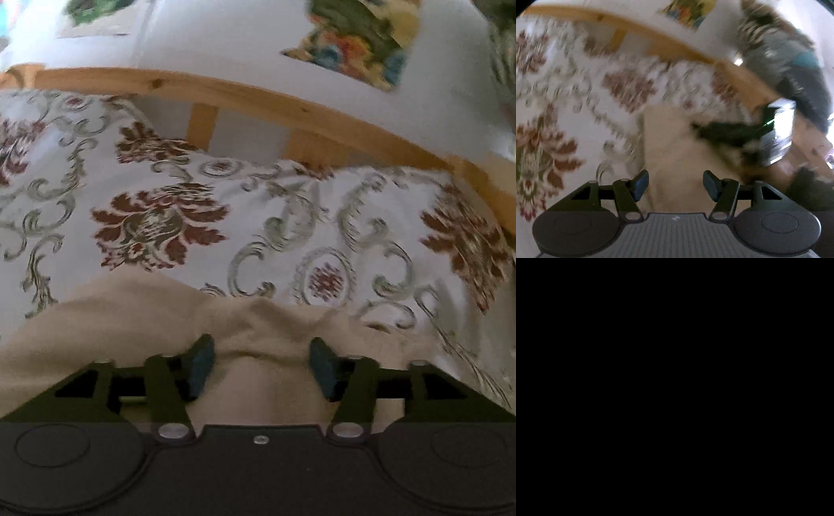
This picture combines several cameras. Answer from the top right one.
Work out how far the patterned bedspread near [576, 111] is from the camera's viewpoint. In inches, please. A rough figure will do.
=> 9 in.
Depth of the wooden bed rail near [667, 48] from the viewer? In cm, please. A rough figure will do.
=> 56 cm.
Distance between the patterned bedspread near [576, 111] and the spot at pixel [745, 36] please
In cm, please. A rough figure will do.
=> 71 cm.
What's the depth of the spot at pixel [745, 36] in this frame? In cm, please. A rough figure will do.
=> 50 cm.
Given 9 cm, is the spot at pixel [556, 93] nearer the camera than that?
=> Nope.
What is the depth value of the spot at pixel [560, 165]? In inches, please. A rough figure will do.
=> 6 in.
